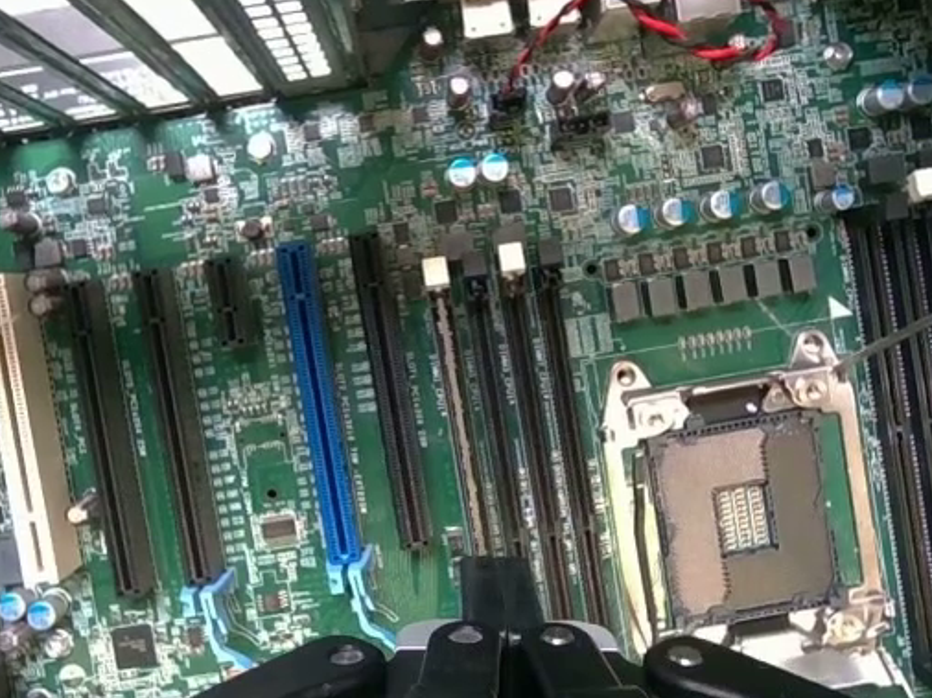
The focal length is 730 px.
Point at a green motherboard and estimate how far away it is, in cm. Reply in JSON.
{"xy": [201, 203], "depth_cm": 21.0}
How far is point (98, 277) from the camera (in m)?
0.209
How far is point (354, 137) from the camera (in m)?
0.211
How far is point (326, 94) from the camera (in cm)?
21.1
